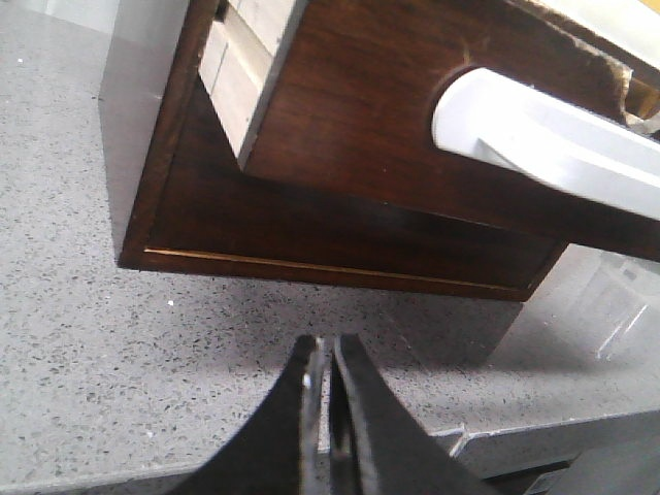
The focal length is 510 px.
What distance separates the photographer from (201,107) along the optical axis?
0.243 m

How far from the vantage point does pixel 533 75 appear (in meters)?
0.179

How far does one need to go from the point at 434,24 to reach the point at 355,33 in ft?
0.084

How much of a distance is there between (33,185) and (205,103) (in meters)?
0.145

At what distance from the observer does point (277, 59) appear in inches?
5.86

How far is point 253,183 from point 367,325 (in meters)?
0.121

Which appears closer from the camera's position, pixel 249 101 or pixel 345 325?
pixel 249 101

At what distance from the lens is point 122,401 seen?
0.688 ft

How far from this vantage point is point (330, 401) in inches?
4.03

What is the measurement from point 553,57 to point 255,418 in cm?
15.9

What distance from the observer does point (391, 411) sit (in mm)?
81

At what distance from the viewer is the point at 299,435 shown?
0.074 meters

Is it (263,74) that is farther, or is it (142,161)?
(142,161)

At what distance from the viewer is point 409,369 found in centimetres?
30.7

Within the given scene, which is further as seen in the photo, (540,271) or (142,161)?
(540,271)

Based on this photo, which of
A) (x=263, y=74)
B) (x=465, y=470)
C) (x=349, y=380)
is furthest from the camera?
(x=263, y=74)

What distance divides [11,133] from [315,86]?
0.299 m

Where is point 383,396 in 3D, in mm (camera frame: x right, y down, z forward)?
(9, 28, 85)

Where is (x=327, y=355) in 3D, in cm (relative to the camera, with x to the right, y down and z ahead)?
(-0.1, 2.5, 10.0)

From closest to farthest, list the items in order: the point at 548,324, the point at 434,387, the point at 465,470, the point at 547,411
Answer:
1. the point at 465,470
2. the point at 434,387
3. the point at 547,411
4. the point at 548,324

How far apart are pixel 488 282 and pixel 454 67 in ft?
0.941

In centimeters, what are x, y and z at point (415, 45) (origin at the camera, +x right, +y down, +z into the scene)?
(2.6, -5.5, 15.6)

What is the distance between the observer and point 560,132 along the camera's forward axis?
0.192 meters
